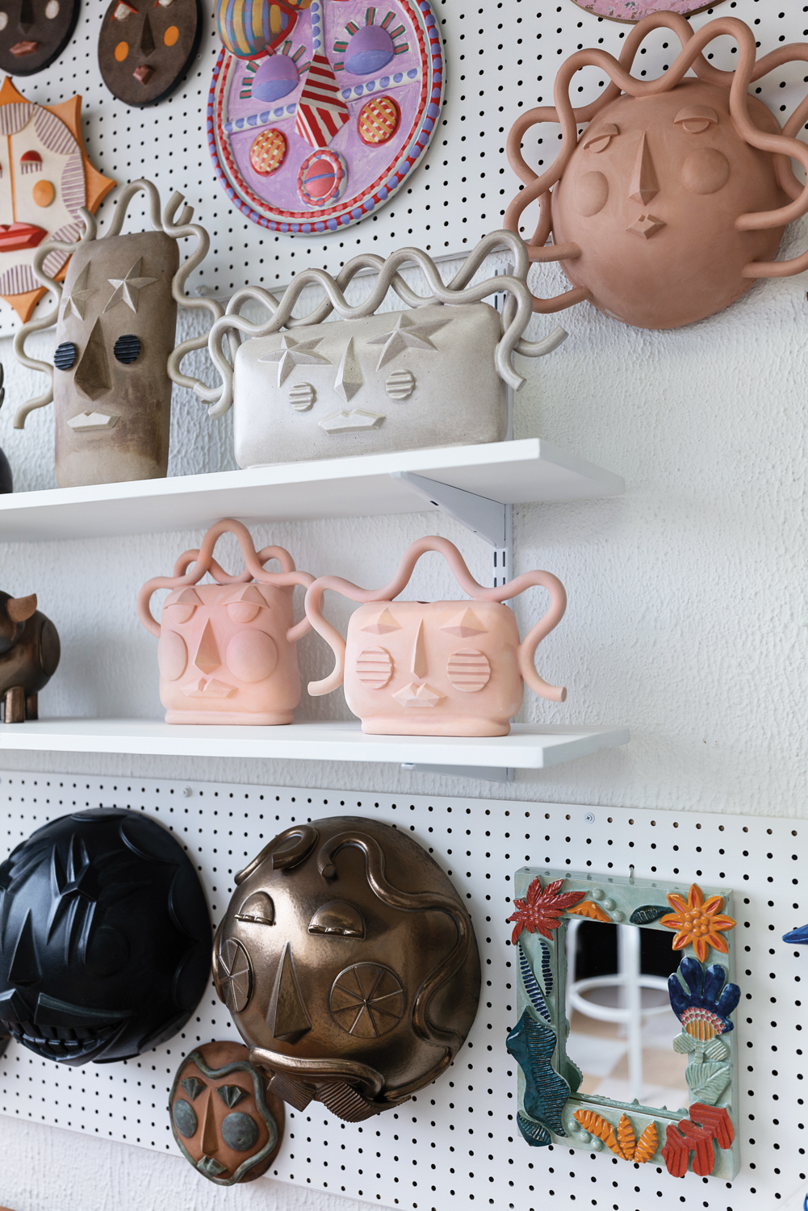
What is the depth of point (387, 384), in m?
0.967
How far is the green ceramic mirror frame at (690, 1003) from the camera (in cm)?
99.0
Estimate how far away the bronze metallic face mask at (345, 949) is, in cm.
99.9
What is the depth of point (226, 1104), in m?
1.207
